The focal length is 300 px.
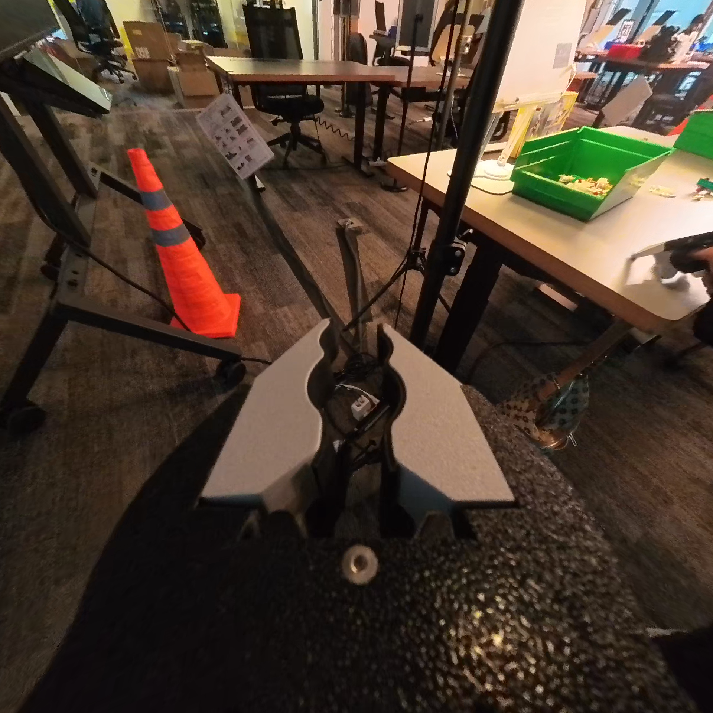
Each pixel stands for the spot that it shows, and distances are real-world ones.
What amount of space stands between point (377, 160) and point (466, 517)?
11.350 feet

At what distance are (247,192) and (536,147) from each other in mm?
2322

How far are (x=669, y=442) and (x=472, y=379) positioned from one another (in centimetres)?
75.1

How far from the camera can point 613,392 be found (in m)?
1.294

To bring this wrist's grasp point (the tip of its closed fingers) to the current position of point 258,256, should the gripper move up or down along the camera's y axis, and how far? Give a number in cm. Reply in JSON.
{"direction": "up", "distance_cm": 59.9}

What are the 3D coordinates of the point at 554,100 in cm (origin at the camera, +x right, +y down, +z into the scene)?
(46.1, -59.6, 69.6)

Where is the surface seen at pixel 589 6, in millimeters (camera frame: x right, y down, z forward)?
(3845, -5790, 4943)

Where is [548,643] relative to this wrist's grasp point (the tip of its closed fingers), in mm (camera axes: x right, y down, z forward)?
(27, 55, -110)

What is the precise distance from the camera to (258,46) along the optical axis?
2.510 metres

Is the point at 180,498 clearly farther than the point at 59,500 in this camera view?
No

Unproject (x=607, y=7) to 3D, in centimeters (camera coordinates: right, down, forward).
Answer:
(416.1, -578.5, 495.5)

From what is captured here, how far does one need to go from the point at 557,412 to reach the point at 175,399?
128.0 centimetres

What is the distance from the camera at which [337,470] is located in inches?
39.63

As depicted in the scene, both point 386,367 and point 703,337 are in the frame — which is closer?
point 386,367

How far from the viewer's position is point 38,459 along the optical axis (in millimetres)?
988

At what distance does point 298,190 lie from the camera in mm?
2511

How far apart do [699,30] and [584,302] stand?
502.6cm

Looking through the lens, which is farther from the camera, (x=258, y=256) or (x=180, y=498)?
(x=258, y=256)

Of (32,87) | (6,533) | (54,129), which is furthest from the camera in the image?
(54,129)

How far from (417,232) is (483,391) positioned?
2.372ft

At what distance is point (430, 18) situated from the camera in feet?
6.314

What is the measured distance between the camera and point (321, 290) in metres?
1.655

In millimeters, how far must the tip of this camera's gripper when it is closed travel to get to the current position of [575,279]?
542

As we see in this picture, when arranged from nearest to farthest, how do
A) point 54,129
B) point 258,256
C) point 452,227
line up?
point 452,227 < point 54,129 < point 258,256

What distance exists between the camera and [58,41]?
469.6 cm

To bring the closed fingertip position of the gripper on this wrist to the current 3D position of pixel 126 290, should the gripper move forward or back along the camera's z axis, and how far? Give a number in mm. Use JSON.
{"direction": "forward", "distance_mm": 1414}

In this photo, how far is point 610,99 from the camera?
401.8cm
